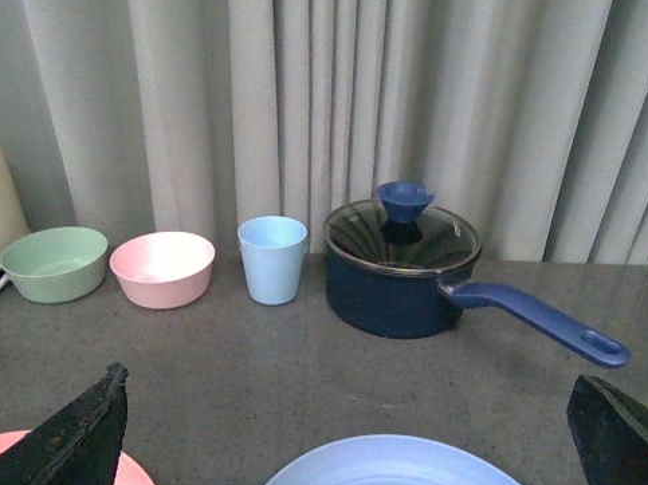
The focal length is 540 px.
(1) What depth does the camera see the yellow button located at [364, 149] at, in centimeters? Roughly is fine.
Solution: not in the image
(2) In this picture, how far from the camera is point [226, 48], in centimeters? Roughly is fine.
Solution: 59
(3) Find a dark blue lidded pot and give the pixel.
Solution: [399, 272]
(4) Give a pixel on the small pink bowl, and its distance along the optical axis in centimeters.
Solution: [163, 269], 64 centimeters
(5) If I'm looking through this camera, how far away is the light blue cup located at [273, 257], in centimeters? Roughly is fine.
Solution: 56
